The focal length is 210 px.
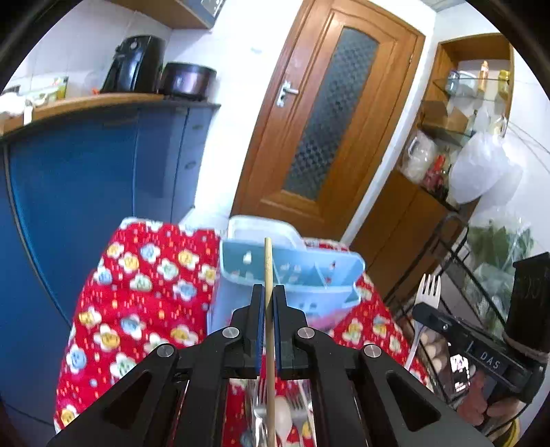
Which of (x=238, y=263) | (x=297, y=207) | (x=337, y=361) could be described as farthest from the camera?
(x=297, y=207)

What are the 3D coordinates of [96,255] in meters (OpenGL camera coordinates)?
(-0.562, -0.066, -0.512)

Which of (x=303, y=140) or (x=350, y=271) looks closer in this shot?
(x=350, y=271)

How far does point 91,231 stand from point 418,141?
1578mm

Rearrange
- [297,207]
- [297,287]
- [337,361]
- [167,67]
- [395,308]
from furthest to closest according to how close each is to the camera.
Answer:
1. [297,207]
2. [167,67]
3. [395,308]
4. [297,287]
5. [337,361]

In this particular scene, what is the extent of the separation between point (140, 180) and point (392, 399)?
86.6cm

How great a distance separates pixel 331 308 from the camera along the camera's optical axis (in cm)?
24.4

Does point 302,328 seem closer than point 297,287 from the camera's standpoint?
Yes

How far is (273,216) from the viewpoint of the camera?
1.559 metres

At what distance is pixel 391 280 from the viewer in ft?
3.100

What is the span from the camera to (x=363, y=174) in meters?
1.333

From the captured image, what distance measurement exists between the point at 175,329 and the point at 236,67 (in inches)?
55.26

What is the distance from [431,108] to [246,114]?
115.2cm

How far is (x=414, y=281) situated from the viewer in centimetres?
75.5

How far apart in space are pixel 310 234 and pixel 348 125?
0.853 m

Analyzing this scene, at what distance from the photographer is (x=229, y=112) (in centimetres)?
117.9

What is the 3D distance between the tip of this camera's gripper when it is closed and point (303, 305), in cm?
10.7

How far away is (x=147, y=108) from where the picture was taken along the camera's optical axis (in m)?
0.516

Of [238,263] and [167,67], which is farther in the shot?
[167,67]

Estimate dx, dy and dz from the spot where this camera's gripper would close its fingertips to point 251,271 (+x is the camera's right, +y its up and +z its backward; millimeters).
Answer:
(-24, -9, -129)

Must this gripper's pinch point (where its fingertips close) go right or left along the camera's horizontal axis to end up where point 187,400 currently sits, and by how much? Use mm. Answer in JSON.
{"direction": "left", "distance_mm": 24}

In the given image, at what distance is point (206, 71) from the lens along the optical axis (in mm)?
828

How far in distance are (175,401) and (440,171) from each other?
1241 millimetres

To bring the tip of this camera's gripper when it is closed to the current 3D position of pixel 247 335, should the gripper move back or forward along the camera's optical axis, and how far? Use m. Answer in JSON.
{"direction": "back", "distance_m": 0.053}

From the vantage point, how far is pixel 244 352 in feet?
0.233

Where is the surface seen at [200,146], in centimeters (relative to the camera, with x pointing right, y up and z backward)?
(-44.2, 56.2, -120.7)

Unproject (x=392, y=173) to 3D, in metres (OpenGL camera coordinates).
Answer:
(0.780, 0.397, -1.164)
